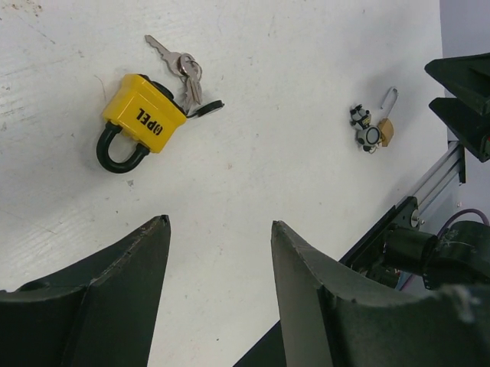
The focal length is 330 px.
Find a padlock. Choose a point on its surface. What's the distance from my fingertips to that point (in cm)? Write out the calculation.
Where the fingertips would meet: at (218, 225), depth ≈ 14.9 cm
Padlock: at (142, 114), depth ≈ 22.0 cm
Ahead = object depth - fingertip depth = 22.0 - 14.9 = 7.1 cm
Right of the fingertips ≈ -5.3 cm
Down from the fingertips ≈ -6.6 cm
Straight-line distance = √(ahead² + right² + down²) = √(7.1² + (-5.3)² + (-6.6)²) = 11.0 cm
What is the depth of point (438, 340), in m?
0.034
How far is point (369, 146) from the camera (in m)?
0.420
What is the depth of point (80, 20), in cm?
21.5
